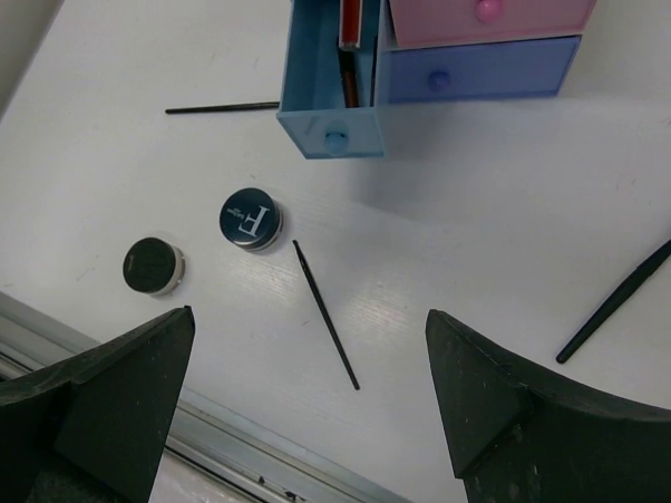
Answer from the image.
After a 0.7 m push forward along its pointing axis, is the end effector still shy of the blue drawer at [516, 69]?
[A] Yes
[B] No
[B] No

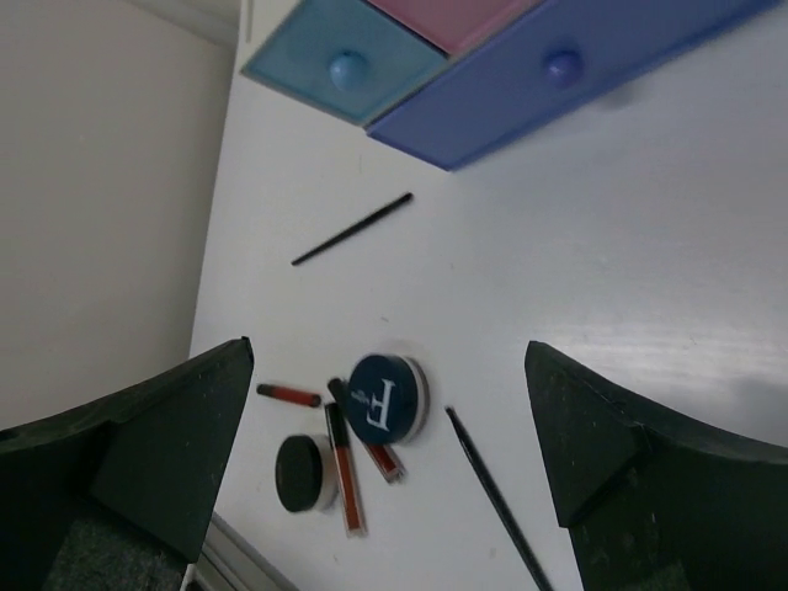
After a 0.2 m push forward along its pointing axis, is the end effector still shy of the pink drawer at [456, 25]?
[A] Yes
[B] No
[B] No

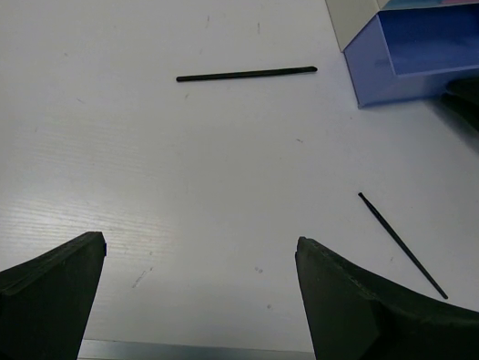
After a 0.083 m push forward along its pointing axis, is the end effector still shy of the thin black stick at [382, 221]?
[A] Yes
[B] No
[A] Yes

